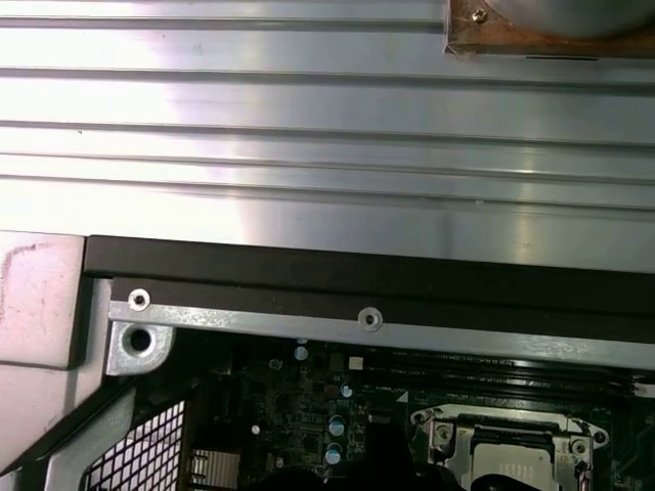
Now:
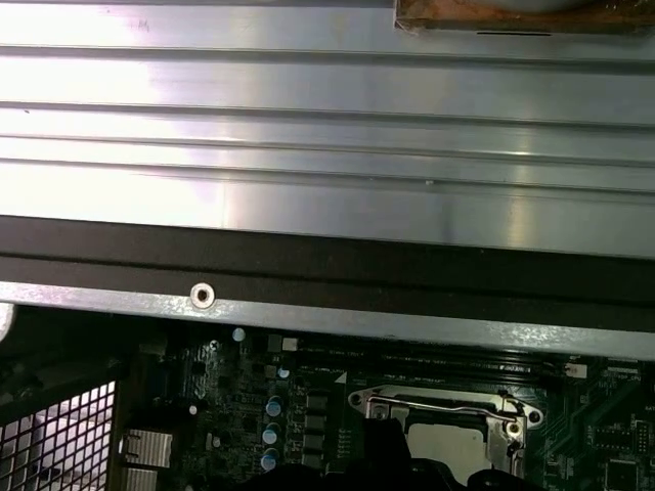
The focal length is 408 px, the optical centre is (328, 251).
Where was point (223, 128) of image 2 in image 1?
[275, 149]
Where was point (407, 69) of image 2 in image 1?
[457, 92]
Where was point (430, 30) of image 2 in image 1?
[480, 55]
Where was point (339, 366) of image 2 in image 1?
[400, 385]
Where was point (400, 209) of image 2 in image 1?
[453, 229]
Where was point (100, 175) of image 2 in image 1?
[151, 195]
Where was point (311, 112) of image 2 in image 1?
[363, 133]
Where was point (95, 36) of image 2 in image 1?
[148, 59]
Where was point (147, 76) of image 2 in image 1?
[200, 97]
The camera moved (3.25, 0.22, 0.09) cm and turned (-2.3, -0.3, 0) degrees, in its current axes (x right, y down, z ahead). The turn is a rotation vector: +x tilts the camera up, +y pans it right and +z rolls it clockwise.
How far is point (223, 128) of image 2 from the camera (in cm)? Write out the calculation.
In image 1: (275, 149)
Lens distortion: small
Corrected for the turn = (275, 149) rotated by (2.3, 0.3, 0) degrees = (277, 131)
Shift in x = 277 − 223 = 54 px
Pixels from centre = 277 − 328 = -51 px
Depth = (focal length × move right − pixels from centre × move ahead) / shift = (408 × 3.25 − (-51) × 0.09) / 54 = (1326 − (-4.59)) / 54 = 1330.59 / 54 = 24.6 cm
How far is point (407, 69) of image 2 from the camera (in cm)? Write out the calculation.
In image 1: (457, 92)
Lens distortion: small
Corrected for the turn = (457, 92) rotated by (2.3, 0.3, 0) degrees = (462, 73)
Shift in x = 462 − 407 = 55 px
Pixels from centre = 462 − 328 = 134 px
Depth = (focal length × move right − pixels from centre × move ahead) / shift = (408 × 3.25 − 134 × 0.09) / 55 = (1326 − 12.06) / 55 = 1313.94 / 55 = 23.9 cm
